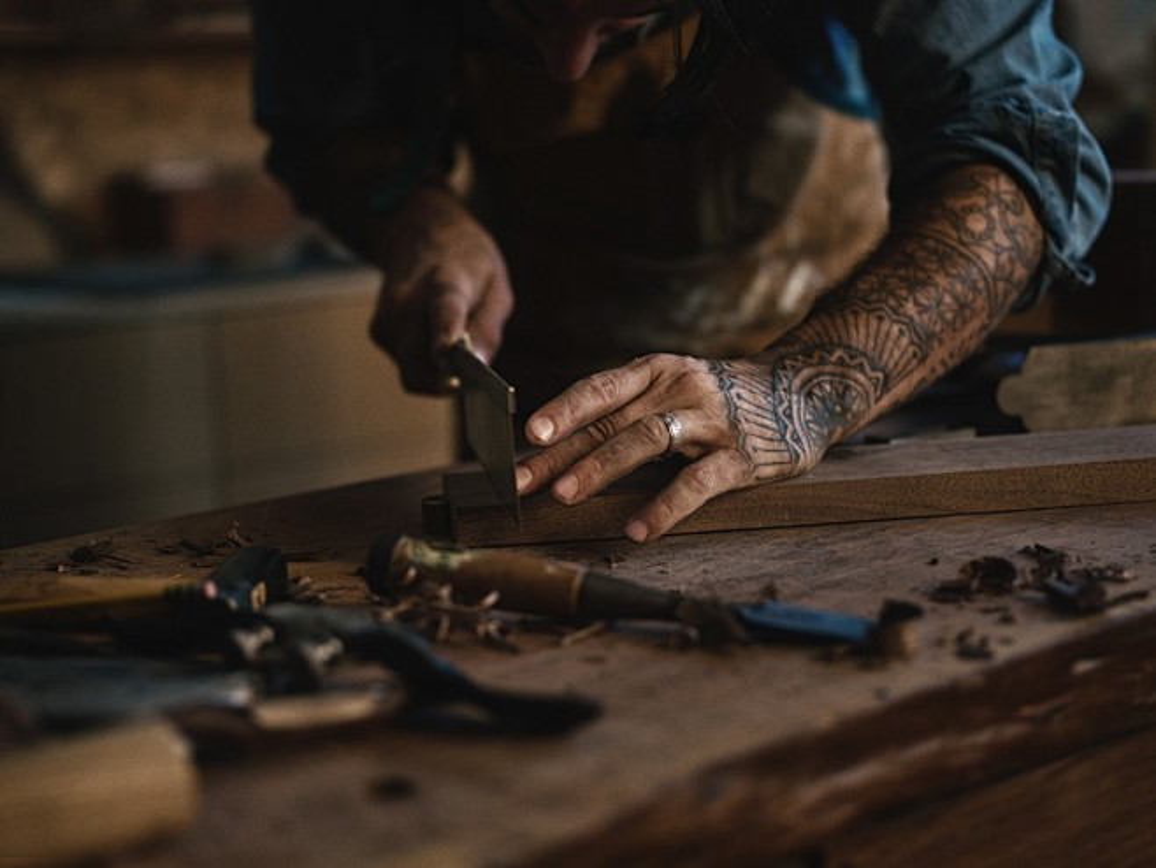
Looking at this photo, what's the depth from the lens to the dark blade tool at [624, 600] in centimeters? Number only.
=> 105
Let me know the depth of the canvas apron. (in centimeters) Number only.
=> 166
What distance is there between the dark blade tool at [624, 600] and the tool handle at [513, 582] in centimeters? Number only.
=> 5
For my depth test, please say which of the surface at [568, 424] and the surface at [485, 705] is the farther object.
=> surface at [568, 424]
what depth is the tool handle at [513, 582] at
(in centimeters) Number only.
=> 108
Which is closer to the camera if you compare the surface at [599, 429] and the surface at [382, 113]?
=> surface at [599, 429]
